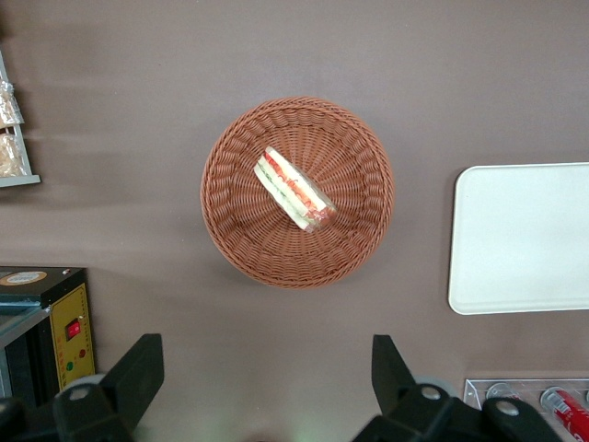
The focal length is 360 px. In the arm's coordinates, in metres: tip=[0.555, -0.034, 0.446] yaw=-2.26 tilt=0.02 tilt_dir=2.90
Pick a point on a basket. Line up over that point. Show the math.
Basket: pixel (229, 222)
Where the gripper would land: (285, 208)
Offset right in the image ≈ -0.091 m
Offset up in the image ≈ -0.020 m
Image right, in the arm's axes = (cos(yaw), sin(yaw)) = (cos(-2.26), sin(-2.26)) = (-0.636, -0.772)
Image up, in the arm's axes = (-sin(yaw), cos(yaw)) = (0.772, -0.636)
Move = offset right × image right + offset up × image up = -0.091 × (-0.636, -0.772) + (-0.020) × (0.772, -0.636) = (0.042, 0.083) m
New position = tip + move = (0.555, -0.034) + (0.042, 0.083) = (0.597, 0.049) m
Distance to move = √(0.042² + 0.083²) = 0.093 m
Lined up already (within 0.02 m)? 0.093 ≥ 0.02, so no
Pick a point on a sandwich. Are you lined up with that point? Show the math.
Sandwich: pixel (295, 189)
Where the gripper would land: (285, 208)
Offset right in the image ≈ 0.016 m
Offset up in the image ≈ 0.039 m
Image right, in the arm's axes = (cos(yaw), sin(yaw)) = (cos(-2.26), sin(-2.26)) = (-0.636, -0.772)
Image up, in the arm's axes = (-sin(yaw), cos(yaw)) = (0.772, -0.636)
Move = offset right × image right + offset up × image up = 0.016 × (-0.636, -0.772) + 0.039 × (0.772, -0.636) = (0.020, -0.037) m
New position = tip + move = (0.555, -0.034) + (0.020, -0.037) = (0.575, -0.071) m
Distance to move = √(0.020² + (-0.037)²) = 0.042 m
Lined up (within 0.02 m)? 0.042 ≥ 0.02, so no
